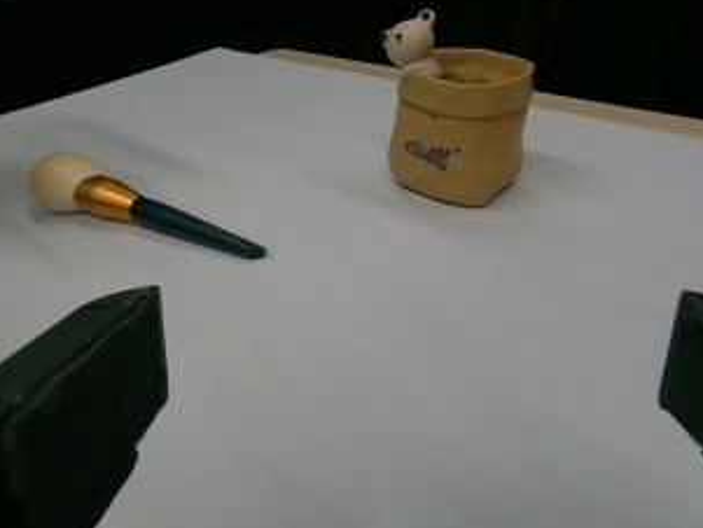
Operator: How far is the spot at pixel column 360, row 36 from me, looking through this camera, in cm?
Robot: around 146.9 cm
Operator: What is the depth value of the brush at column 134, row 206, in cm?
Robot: around 31.7 cm
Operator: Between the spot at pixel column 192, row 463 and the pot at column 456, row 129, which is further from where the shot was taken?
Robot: the pot at column 456, row 129
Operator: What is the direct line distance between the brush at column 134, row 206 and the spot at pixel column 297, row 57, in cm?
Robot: around 44.7 cm
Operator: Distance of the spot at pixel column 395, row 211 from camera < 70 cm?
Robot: yes
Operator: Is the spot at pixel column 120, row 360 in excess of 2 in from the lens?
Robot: yes
